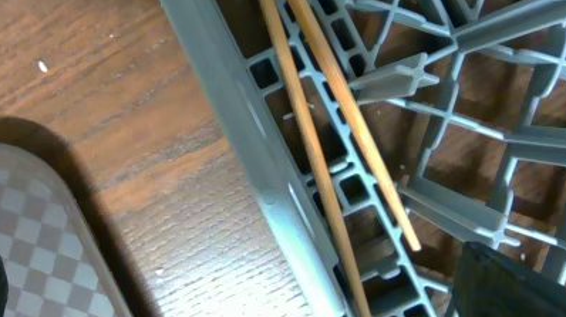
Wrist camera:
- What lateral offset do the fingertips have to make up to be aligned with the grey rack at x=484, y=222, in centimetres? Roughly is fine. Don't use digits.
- right by eight centimetres
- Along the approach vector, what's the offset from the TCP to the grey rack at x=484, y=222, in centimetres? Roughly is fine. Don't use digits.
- five centimetres
